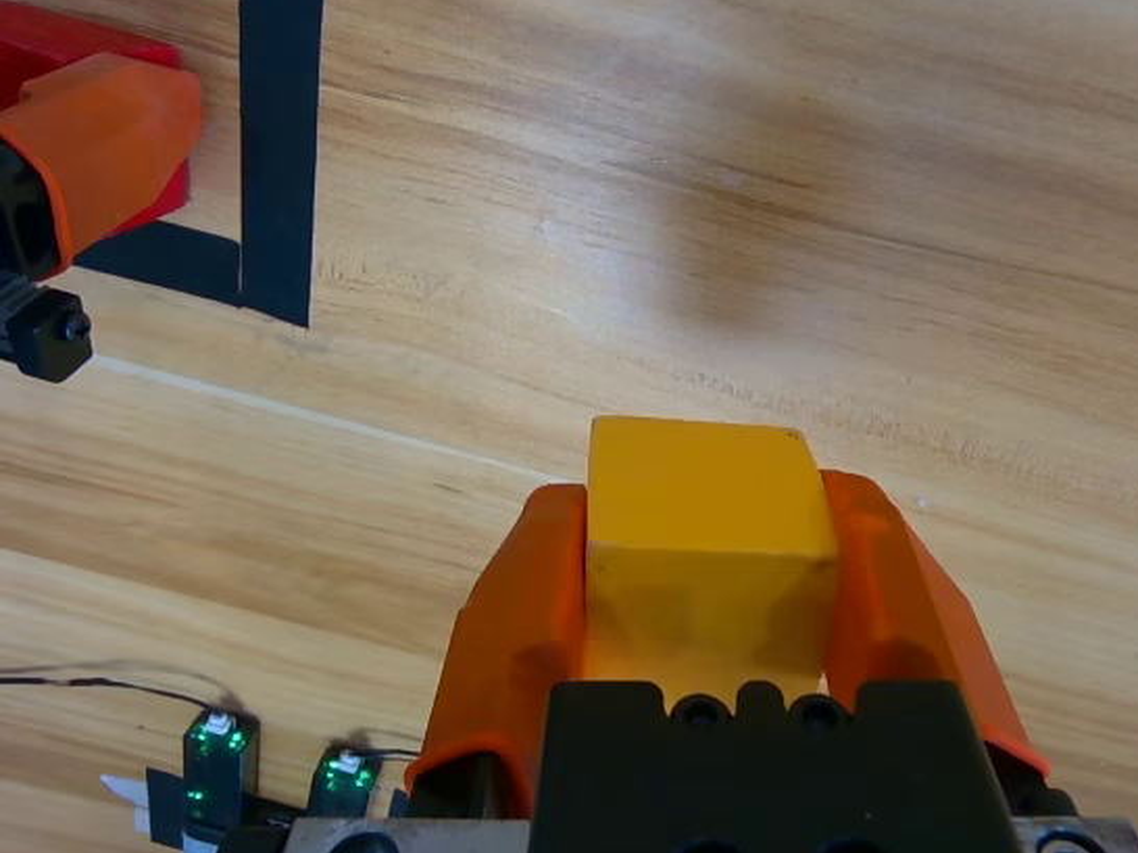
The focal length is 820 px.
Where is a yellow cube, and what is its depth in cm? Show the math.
Location: (711, 528)
Edge pixels: (589, 559), (837, 564)
Span in the image = sqrt((837 - 589)^2 + (564 - 559)^2) = 248 px
Physical span: about 3.7 cm
Depth = focal length * physical span / span in the image = 820 * 3.7 / 248 = 12.2 cm
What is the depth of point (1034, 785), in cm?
8.9
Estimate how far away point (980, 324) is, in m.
0.22
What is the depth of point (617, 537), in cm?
12.2
